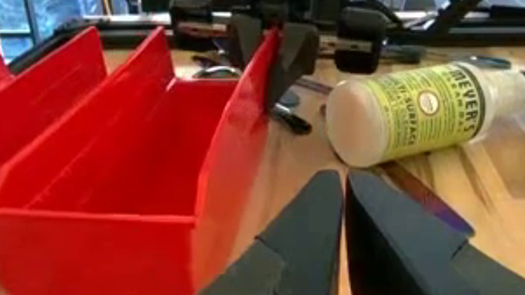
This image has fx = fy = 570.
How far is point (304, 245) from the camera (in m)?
0.07
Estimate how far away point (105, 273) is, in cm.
25.9
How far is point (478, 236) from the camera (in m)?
0.39
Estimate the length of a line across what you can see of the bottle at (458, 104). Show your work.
Real size ≈ 6.7 cm
Edge pixels: (450, 63), (466, 139)
Size in pixels = sqrt((466 - 450)^2 + (139 - 63)^2) = 78 px
